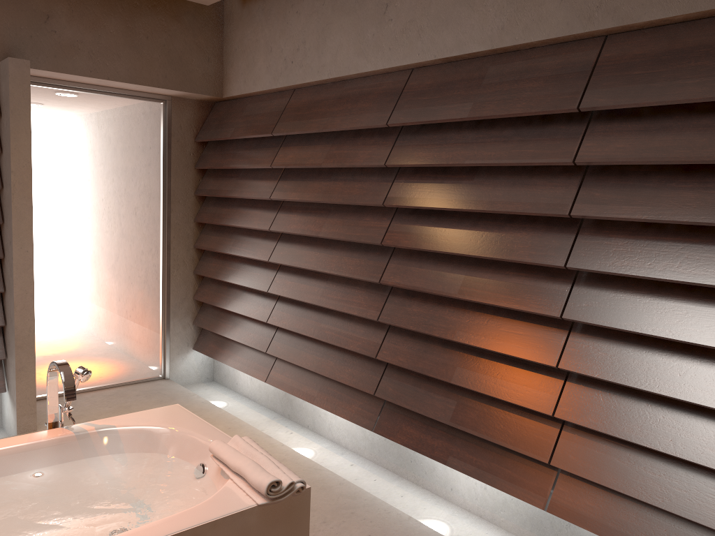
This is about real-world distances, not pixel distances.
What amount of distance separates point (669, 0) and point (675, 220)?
73 centimetres

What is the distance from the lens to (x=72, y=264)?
157 inches

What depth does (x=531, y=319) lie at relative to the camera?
2481mm

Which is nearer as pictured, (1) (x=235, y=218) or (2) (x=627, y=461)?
(2) (x=627, y=461)

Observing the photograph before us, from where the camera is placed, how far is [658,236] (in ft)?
6.85

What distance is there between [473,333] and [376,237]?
2.34 feet

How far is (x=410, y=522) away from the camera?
264 cm

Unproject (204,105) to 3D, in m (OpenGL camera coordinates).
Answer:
(-1.09, 1.16, -4.42)

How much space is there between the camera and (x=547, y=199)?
7.71ft

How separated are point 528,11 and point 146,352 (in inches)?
131

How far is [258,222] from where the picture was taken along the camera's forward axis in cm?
385

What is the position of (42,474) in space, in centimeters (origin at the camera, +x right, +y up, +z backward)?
(-104, -68, -204)

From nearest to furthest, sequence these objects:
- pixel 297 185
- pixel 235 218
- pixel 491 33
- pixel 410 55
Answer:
pixel 491 33 → pixel 410 55 → pixel 297 185 → pixel 235 218

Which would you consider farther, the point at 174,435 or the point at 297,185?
the point at 297,185

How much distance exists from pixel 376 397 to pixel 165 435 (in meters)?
1.23

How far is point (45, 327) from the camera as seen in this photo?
3.91 meters

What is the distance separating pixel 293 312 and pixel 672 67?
2.35 m

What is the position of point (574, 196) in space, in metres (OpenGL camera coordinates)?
(0.80, 0.26, -2.27)

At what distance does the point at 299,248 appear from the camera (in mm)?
3600

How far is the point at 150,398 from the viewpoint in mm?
4047

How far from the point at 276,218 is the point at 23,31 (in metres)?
1.71

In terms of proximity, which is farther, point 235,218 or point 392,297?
point 235,218

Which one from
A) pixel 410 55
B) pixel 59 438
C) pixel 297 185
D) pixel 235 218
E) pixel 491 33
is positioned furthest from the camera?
pixel 235 218
